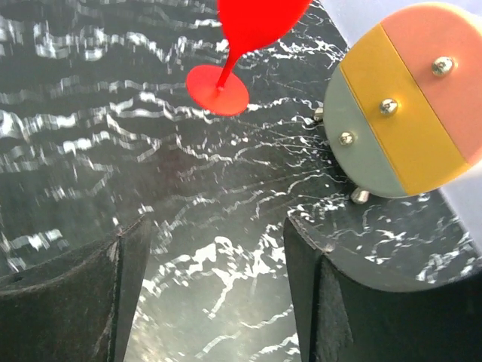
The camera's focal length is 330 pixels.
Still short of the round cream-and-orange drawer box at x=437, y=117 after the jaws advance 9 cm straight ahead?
Yep

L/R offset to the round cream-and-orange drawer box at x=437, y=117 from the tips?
Right 25.1 cm

